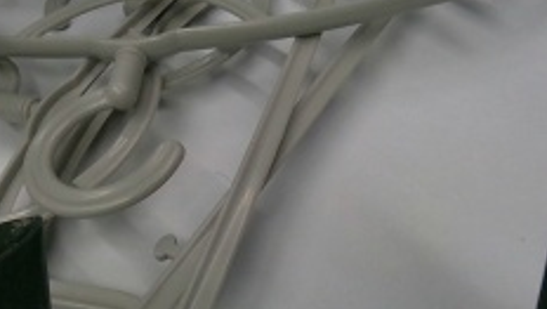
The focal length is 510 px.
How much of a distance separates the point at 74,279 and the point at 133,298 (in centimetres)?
3.5

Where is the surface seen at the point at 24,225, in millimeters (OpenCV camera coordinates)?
(-36, 10, 72)

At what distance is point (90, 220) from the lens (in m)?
0.21

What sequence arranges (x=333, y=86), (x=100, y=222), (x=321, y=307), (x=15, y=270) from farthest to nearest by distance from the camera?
(x=333, y=86) → (x=100, y=222) → (x=321, y=307) → (x=15, y=270)

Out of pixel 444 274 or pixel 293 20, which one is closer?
pixel 444 274

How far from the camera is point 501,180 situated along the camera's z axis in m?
0.22

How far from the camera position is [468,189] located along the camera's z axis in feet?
0.70

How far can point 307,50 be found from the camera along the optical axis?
22.9 cm

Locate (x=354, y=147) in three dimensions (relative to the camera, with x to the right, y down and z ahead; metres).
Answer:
(0.035, -0.003, 0.229)

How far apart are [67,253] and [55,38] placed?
0.346ft

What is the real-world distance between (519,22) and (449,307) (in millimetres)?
170

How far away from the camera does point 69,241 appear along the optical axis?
0.20 m

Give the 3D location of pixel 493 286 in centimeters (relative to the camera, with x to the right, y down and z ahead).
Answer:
(8.0, 4.8, 18.8)

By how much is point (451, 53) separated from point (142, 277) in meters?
0.19

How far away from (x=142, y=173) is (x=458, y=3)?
202 mm

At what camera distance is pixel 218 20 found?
285 millimetres

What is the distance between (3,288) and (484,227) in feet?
0.60

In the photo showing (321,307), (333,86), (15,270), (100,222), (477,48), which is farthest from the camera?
(477,48)

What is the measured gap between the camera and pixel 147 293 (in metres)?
0.17

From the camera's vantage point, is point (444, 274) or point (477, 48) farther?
point (477, 48)

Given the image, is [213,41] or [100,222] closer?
[100,222]

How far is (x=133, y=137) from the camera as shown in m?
0.21

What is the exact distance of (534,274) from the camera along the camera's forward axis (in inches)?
7.51
